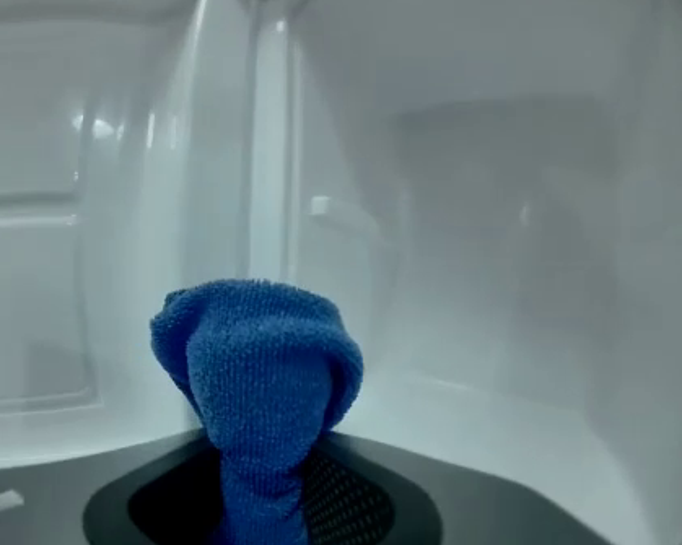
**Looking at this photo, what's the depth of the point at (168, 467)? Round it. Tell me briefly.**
Looks like 2 inches.

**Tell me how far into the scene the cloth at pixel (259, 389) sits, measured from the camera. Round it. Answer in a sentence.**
It's about 3 inches away.

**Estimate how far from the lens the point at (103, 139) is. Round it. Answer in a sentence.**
Its depth is about 4 inches.

